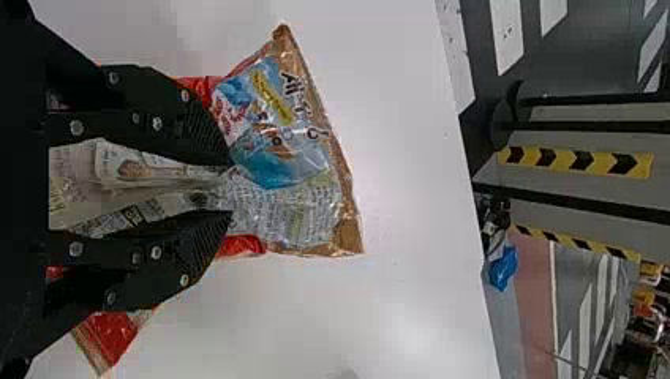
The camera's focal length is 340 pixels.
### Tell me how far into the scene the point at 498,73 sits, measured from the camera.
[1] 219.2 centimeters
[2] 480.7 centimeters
1

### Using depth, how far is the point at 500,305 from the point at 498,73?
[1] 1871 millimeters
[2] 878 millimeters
1

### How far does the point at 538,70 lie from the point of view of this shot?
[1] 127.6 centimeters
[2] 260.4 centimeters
2

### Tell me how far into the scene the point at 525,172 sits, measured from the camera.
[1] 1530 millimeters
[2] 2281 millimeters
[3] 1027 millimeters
2

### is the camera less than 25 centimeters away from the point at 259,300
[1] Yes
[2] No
2

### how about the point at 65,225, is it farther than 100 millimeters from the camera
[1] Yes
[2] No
1

